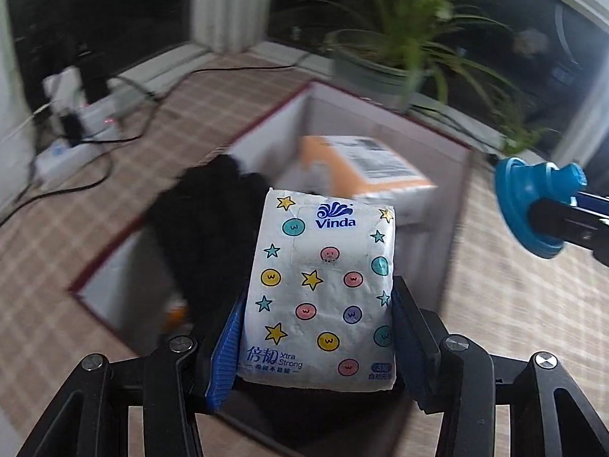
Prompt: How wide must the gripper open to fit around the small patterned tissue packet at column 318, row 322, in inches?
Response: The small patterned tissue packet at column 318, row 322: about 1.8 in.

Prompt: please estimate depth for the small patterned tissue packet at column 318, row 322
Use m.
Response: Maybe 0.091 m.

